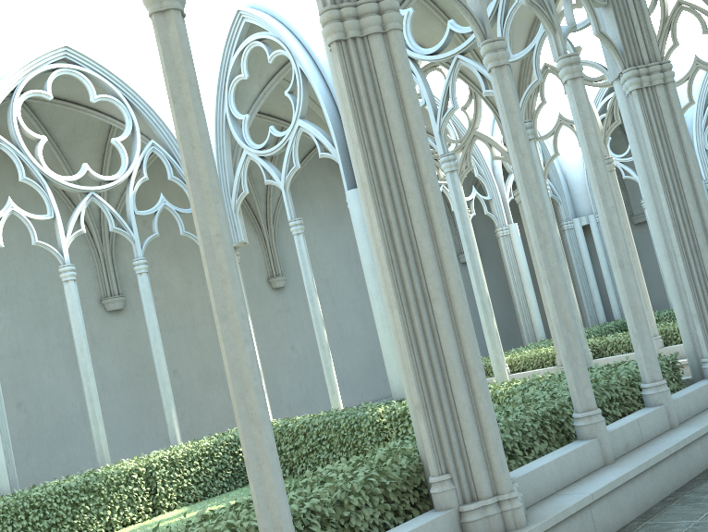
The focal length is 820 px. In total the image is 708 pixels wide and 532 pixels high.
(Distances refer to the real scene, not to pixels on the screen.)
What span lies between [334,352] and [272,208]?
4176 millimetres

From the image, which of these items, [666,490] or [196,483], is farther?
[196,483]

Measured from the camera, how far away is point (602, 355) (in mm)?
15395

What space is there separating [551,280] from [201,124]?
3471 mm

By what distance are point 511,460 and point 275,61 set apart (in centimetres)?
1051

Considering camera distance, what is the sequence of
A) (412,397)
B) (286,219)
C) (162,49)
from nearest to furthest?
(162,49) < (412,397) < (286,219)

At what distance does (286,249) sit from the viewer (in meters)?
21.8

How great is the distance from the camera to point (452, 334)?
5.47m

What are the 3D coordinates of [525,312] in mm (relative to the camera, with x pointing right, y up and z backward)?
(4460, -1200, -21174)

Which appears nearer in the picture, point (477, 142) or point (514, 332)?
point (477, 142)

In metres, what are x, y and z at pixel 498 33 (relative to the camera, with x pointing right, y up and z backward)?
(1.84, 2.96, -10.37)

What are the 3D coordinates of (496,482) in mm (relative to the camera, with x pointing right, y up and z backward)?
(940, -1422, -5369)

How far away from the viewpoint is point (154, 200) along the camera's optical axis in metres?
19.3

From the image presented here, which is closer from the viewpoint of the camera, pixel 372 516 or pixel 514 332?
pixel 372 516

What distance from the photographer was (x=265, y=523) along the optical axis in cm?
437

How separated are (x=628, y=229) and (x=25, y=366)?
11806mm

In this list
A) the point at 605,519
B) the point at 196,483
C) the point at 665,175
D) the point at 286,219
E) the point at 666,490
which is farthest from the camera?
the point at 286,219

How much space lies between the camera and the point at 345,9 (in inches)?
223

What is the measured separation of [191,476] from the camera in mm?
12448

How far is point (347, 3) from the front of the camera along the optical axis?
18.6 ft

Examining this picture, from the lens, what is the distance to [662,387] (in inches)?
299

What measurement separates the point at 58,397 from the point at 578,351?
1279 centimetres

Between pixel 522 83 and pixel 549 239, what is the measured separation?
9371 millimetres
